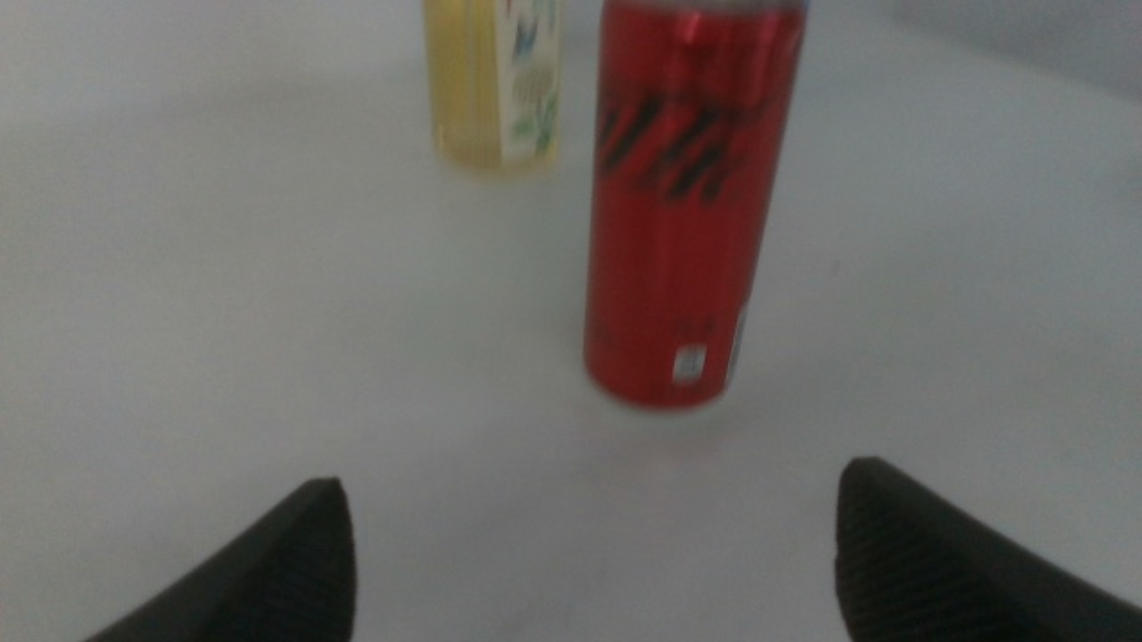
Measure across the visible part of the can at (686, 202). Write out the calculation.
Real size ≈ 5.2 cm
Edges: (593, 198), (767, 206)
Size in the image = √((767 − 593)² + (206 − 198)²) = 174 px
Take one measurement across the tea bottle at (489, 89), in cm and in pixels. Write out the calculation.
Real size ≈ 7.0 cm
Edges: (429, 89), (559, 89)
Size in the image = 559 − 429 = 130 px
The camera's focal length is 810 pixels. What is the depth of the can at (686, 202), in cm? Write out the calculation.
Depth = focal length × real size ÷ size in the image = 810 × 5.2 ÷ 174 = 24.2 cm
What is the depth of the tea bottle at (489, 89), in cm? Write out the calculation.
Depth = focal length × real size ÷ size in the image = 810 × 7.0 ÷ 130 = 43.6 cm
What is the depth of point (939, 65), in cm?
63.6
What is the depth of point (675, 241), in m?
0.235
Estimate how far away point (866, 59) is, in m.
0.647
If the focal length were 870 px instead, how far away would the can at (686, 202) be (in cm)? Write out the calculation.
Depth = focal length × real size ÷ size in the image = 870 × 5.2 ÷ 174 = 26.0 cm
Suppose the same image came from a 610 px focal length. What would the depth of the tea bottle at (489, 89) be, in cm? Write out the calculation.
Depth = focal length × real size ÷ size in the image = 610 × 7.0 ÷ 130 = 32.8 cm
